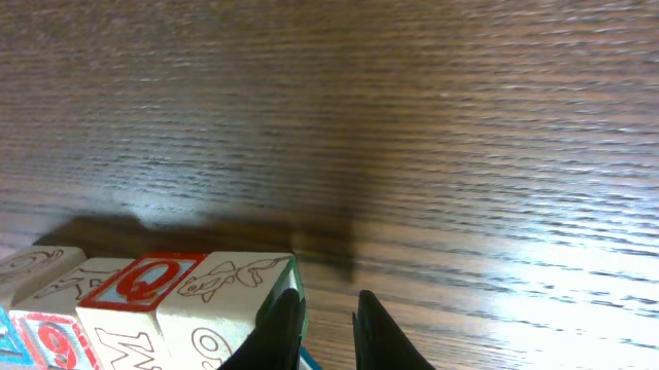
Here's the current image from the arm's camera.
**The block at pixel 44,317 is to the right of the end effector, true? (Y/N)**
N.

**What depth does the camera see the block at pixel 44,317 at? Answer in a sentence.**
That's 10.2 cm.

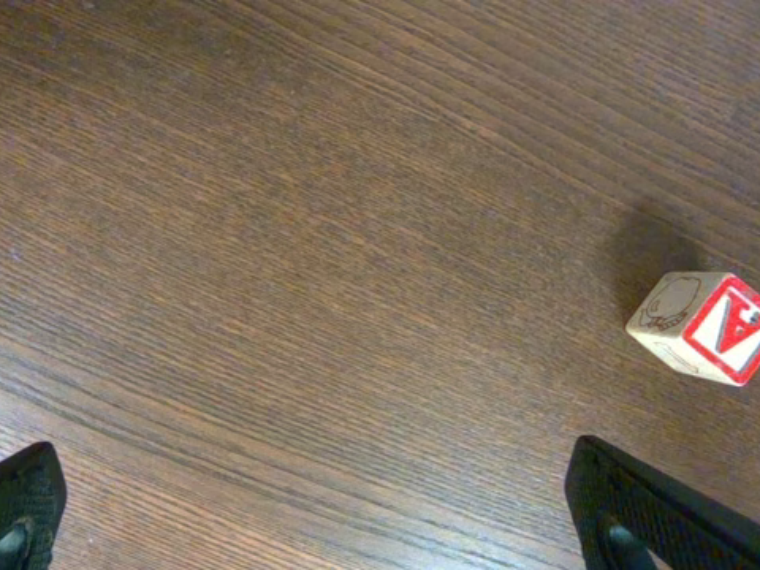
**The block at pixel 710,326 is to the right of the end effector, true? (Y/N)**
Y.

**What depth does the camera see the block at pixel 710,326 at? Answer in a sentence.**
That's 17.7 cm.

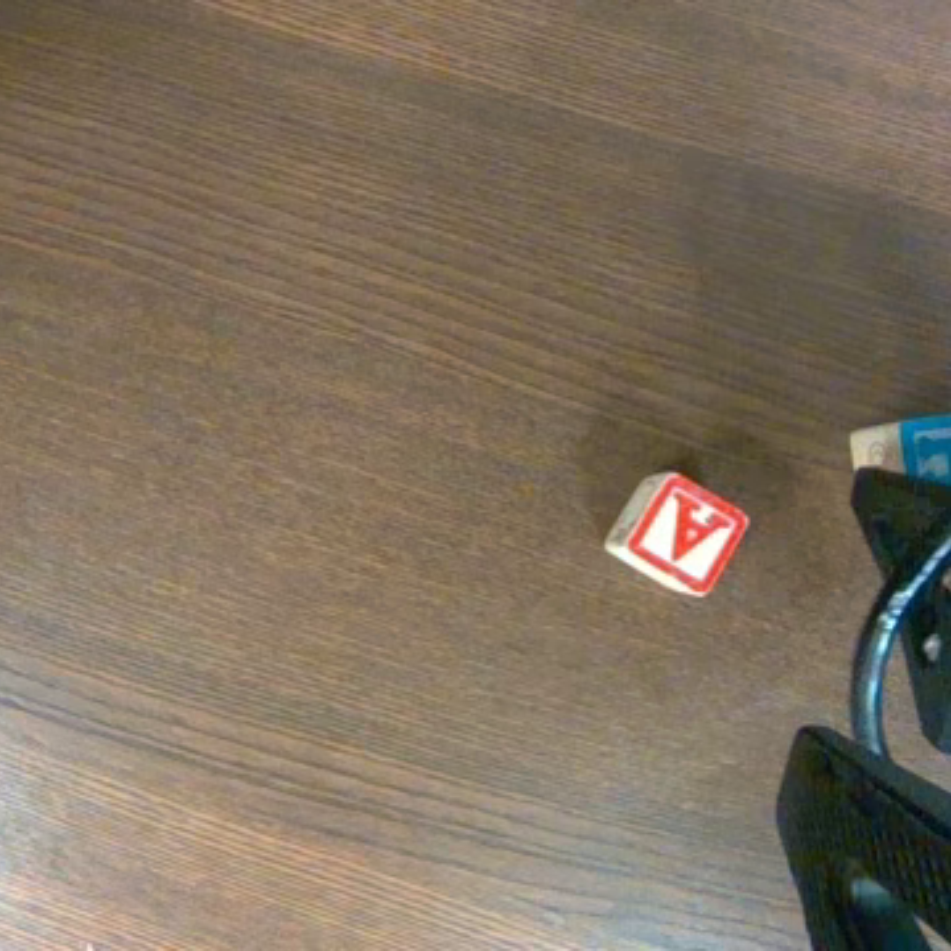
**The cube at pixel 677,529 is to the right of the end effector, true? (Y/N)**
Y.

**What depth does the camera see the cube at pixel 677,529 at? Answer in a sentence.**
That's 27.1 cm.

